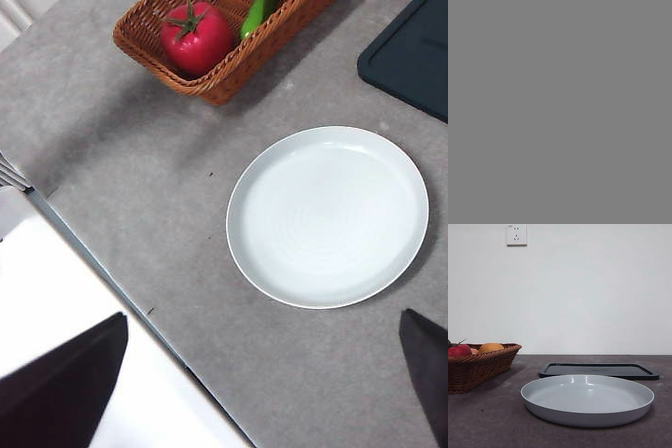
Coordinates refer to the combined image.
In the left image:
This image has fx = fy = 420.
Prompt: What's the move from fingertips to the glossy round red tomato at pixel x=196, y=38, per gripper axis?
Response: 7.6 cm to the left, 9.3 cm up and 41.6 cm forward.

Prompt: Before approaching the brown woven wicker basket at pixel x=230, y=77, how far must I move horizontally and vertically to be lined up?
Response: 3.8 cm to the left and 5.4 cm up.

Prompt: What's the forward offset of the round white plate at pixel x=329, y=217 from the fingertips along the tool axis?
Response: Approximately 26.7 cm.

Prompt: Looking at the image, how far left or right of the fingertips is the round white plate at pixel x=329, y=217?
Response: 6.1 cm to the right.

